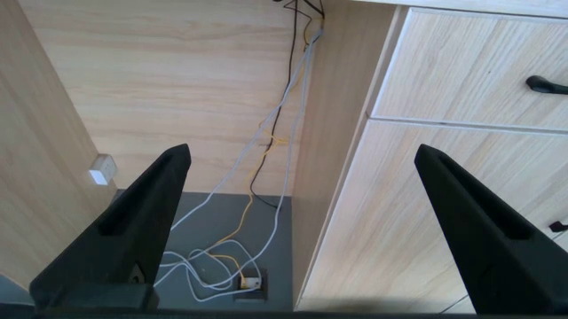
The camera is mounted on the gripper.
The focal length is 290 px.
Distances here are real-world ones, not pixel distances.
| straight-line distance the spot at column 466, row 127 to the spot at column 528, row 76 | 3.0 in |
| the spot at column 461, row 58 camera distance | 11.6 in |
| the spot at column 487, row 97 ↔ the spot at column 507, row 143 distance | 3.5 in |
| farther from lens, the spot at column 487, row 97 or the spot at column 507, row 143 | the spot at column 507, row 143 |
| the spot at column 270, row 201 z distance from camera | 49.1 in |
| the spot at column 466, row 127 observed depth | 14.1 in |
| measured depth of the spot at column 528, row 76 | 12.2 in |
